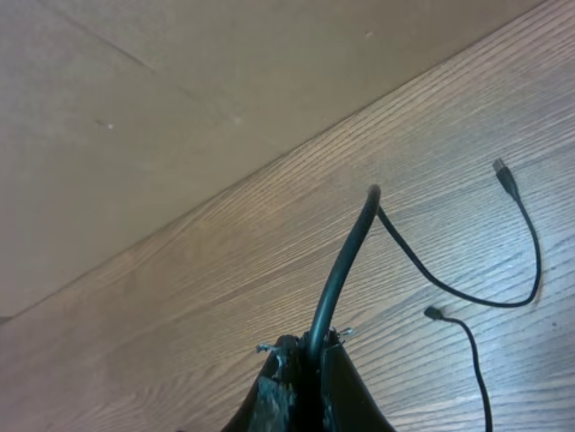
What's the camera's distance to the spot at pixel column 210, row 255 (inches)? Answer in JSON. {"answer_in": 25.3}
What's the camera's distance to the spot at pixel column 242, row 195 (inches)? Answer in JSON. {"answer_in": 24.7}
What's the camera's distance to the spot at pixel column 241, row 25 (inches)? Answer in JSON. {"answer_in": 14.9}
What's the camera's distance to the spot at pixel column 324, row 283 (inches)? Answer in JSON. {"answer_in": 20.3}
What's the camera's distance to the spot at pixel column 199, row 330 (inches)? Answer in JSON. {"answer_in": 24.5}
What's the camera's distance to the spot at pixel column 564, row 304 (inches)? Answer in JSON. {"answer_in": 14.1}
